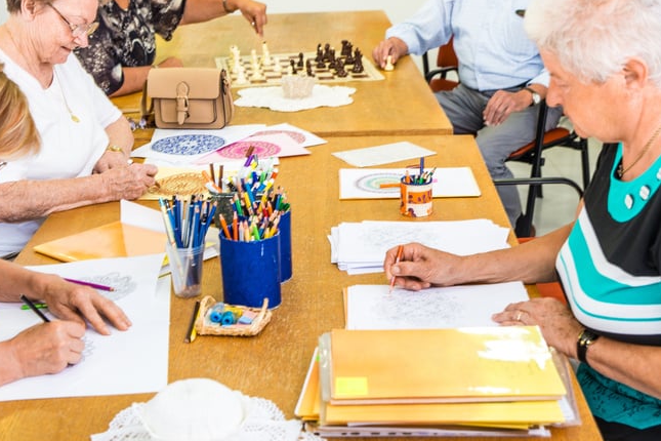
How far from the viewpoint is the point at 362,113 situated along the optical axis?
114 inches

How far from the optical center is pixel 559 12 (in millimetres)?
1527

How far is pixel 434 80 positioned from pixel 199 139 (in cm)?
202

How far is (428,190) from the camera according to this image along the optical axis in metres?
2.04

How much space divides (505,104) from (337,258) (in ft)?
6.26

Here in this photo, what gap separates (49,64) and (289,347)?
127 centimetres

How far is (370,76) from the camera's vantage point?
3.40 m

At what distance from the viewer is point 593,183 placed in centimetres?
173

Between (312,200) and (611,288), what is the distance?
810 millimetres

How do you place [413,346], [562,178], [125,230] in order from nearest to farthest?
[413,346]
[125,230]
[562,178]

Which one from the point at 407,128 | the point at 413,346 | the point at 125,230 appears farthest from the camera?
the point at 407,128

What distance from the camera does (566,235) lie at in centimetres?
190

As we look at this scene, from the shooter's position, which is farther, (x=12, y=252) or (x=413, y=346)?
(x=12, y=252)

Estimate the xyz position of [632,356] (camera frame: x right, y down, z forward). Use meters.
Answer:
(0.47, 0.21, 1.49)

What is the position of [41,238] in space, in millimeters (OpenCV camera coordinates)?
(-628, 39, 1993)

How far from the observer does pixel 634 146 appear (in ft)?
5.15

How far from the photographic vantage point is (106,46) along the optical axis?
315 centimetres

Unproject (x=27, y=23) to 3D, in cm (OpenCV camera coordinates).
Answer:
(-77, -50, 233)

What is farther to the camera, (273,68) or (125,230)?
(273,68)

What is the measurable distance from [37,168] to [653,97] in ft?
4.81

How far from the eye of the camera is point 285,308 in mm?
1639

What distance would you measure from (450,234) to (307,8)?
13.5ft
